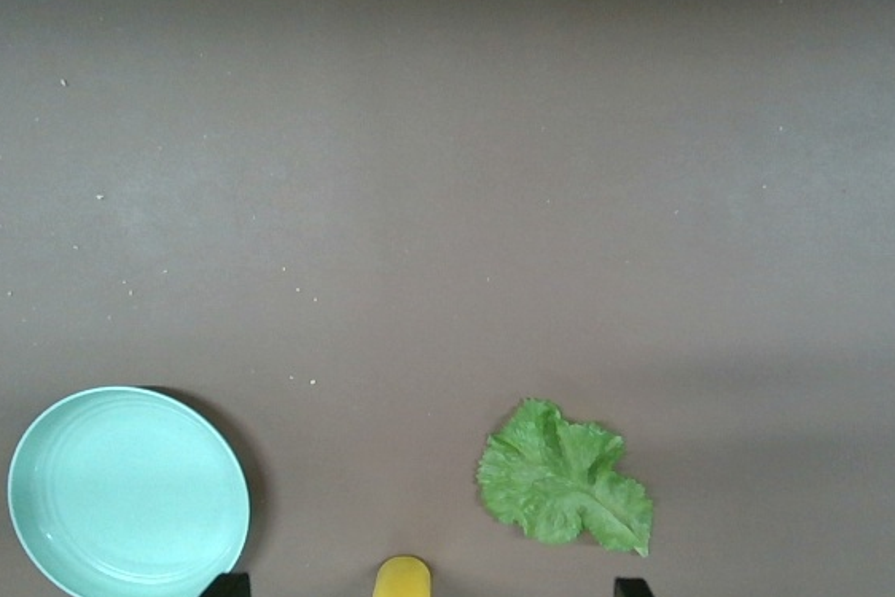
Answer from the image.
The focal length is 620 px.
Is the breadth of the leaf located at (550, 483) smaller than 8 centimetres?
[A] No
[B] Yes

A

